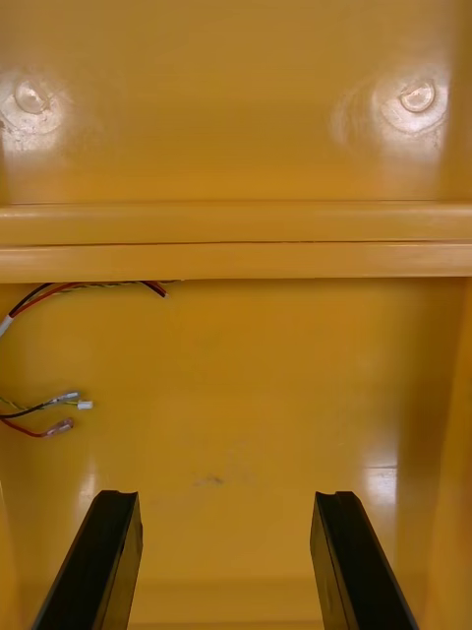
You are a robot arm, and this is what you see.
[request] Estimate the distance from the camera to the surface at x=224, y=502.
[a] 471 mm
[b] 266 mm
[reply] b
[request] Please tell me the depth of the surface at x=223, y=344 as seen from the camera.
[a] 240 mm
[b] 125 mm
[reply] a
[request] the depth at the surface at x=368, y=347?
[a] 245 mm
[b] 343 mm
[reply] a
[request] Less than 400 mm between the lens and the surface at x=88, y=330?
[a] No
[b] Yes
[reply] b
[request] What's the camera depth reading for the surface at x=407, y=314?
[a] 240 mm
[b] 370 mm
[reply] a
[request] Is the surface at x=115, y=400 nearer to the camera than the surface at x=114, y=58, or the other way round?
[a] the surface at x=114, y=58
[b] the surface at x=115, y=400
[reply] a
